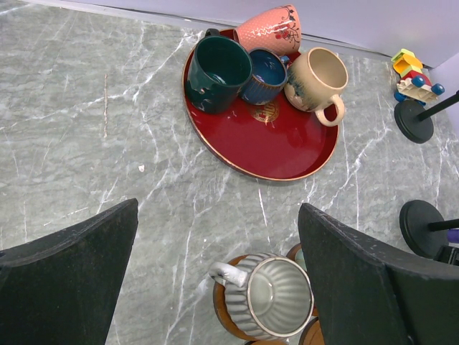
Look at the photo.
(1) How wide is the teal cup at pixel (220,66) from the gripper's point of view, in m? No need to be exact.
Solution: Just about 0.08 m.
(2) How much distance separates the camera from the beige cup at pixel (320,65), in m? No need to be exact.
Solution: Close to 0.50 m.
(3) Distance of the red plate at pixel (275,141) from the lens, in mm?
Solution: Depth: 490 mm.
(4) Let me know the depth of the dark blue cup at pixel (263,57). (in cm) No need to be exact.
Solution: About 48 cm.
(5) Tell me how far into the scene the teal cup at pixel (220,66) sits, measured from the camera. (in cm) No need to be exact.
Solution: The camera is 45 cm from the teal cup at pixel (220,66).
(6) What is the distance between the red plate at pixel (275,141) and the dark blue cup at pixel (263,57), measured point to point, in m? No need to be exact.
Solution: Just about 0.14 m.
